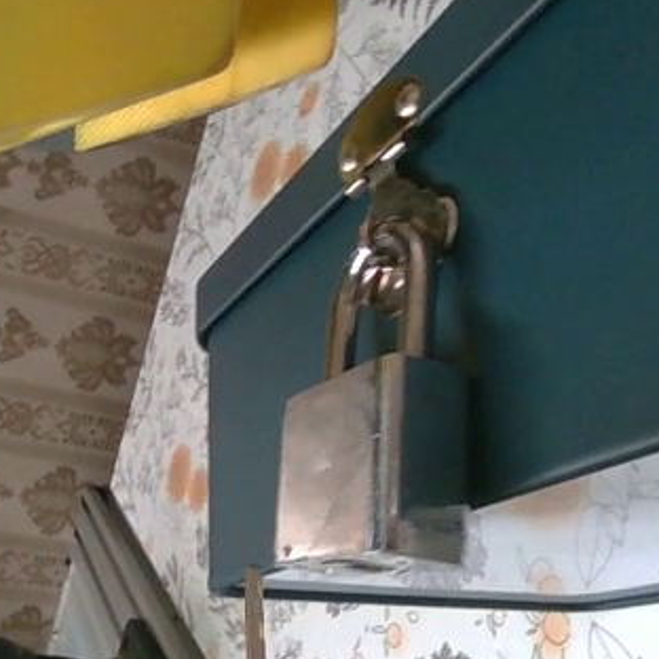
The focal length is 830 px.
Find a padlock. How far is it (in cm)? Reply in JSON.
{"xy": [374, 438], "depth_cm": 10.6}
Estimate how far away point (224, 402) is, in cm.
18.1
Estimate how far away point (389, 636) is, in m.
0.321
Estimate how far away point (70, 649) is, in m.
0.707
